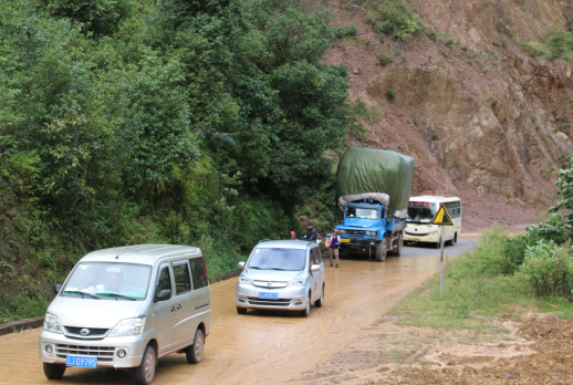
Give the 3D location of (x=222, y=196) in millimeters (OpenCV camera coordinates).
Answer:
(-2055, 124, 21931)

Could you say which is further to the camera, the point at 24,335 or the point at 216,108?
the point at 216,108

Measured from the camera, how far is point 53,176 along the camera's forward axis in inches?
553

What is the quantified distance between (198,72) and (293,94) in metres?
6.09

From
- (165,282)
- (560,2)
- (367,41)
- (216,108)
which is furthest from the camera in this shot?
(560,2)

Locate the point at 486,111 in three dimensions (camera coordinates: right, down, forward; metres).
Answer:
(13.14, -5.39, 45.92)

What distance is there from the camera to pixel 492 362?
31.6 ft

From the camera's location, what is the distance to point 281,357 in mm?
10562

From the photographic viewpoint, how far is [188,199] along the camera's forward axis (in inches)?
807

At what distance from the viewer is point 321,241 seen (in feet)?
99.2

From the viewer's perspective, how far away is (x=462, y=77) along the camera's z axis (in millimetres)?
46460

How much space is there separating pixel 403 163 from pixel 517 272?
11157mm

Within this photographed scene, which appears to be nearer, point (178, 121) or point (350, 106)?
point (178, 121)

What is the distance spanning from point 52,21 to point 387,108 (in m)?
26.7

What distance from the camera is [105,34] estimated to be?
25066 millimetres

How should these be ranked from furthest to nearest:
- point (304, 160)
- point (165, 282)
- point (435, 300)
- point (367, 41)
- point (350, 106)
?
point (367, 41) > point (350, 106) > point (304, 160) > point (435, 300) > point (165, 282)

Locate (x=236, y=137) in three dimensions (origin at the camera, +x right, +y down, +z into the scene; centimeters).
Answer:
(-181, -196, 2433)

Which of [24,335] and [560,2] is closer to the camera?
[24,335]

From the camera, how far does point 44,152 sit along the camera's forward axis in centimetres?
1399

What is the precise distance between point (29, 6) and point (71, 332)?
16.3m

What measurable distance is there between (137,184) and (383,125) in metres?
26.5

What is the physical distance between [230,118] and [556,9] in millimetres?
41186

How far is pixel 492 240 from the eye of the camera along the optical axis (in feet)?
67.2
